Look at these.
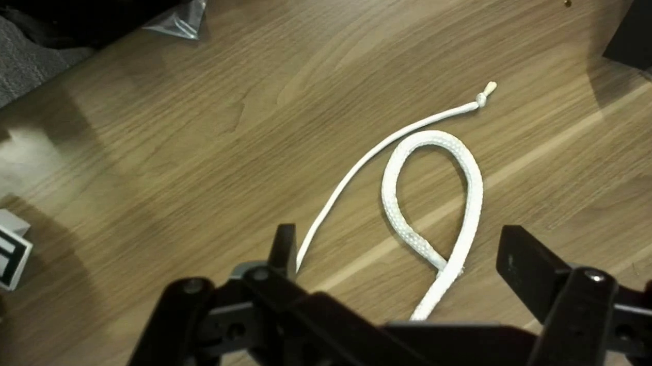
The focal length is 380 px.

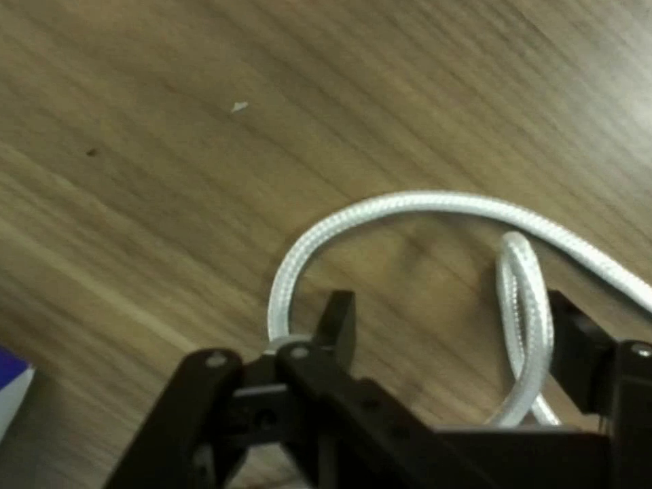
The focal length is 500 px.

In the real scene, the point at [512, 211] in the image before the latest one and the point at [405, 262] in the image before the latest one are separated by 123 mm, point to point.
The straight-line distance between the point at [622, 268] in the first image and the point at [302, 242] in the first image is 348 mm.
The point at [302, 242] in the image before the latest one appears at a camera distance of 367 mm.
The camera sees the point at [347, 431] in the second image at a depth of 90 mm.
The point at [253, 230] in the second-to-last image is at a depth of 360 mm.
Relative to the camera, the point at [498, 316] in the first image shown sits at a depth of 401 mm.
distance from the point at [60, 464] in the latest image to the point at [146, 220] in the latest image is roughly 98 mm
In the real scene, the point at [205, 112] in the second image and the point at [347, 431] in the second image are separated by 99 mm, point to point.
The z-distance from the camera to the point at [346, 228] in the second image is 153 mm.
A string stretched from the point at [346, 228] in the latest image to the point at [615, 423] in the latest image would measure 89 mm.
